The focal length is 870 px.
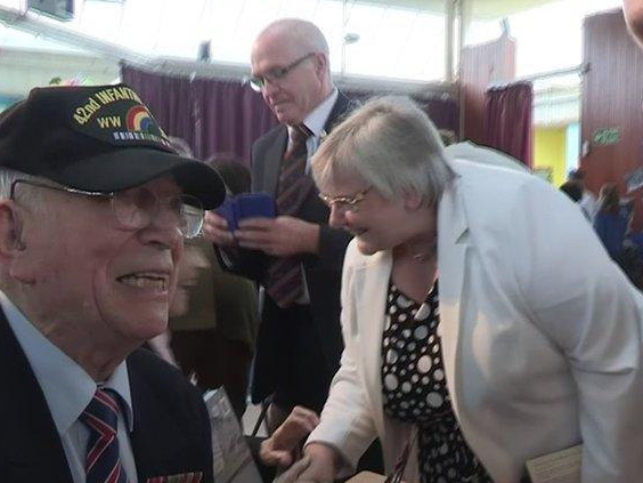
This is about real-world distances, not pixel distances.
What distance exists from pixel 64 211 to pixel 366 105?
100 cm

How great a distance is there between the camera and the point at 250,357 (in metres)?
3.61

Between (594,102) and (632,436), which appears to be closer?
(632,436)

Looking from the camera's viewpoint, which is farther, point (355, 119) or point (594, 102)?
point (594, 102)

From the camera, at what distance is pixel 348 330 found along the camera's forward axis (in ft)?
7.14

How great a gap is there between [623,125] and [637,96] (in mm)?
379

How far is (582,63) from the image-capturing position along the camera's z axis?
9445 millimetres

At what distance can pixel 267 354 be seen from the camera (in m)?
2.76

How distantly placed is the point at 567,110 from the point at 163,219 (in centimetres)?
1078

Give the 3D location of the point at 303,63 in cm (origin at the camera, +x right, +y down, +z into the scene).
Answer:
(-5, -55, 269)

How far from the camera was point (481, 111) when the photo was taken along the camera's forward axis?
10959 millimetres

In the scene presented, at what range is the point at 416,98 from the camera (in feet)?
35.9

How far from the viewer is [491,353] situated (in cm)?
181

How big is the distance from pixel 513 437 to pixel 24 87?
911 cm

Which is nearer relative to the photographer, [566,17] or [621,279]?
[621,279]

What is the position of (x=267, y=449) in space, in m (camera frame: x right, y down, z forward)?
(-0.12, 0.46, 1.92)

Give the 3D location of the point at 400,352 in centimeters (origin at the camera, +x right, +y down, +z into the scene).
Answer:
(19, 26, 202)

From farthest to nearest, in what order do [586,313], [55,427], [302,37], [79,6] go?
[79,6] → [302,37] → [586,313] → [55,427]

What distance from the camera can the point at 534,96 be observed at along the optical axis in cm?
1076

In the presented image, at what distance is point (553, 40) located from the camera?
10.3 m

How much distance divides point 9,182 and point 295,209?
1490 millimetres

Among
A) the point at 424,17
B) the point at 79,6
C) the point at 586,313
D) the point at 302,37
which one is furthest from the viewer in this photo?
the point at 424,17

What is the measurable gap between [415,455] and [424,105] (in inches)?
366
